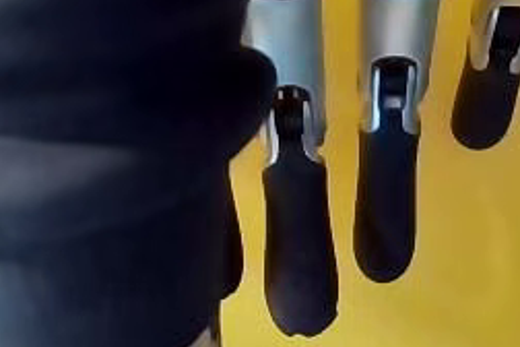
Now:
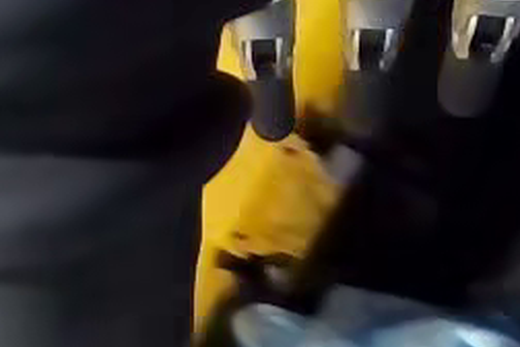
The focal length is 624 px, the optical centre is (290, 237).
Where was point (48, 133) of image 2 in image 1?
on the gripper
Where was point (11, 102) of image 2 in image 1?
on the gripper
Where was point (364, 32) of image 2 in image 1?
moved
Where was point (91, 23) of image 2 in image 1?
on the gripper
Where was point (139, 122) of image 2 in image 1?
on the gripper
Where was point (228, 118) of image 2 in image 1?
on the gripper
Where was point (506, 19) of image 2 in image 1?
on the gripper
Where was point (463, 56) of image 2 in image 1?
on the gripper
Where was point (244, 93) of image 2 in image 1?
on the gripper
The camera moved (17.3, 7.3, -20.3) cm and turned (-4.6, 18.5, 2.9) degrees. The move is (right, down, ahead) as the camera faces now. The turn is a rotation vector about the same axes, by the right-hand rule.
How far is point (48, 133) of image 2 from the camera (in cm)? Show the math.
Match in image 1: it moves with the camera, so can't triangulate
Estimated depth ≈ 4.8 cm
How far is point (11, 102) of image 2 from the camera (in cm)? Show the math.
Match in image 1: it moves with the camera, so can't triangulate
Estimated depth ≈ 4.5 cm
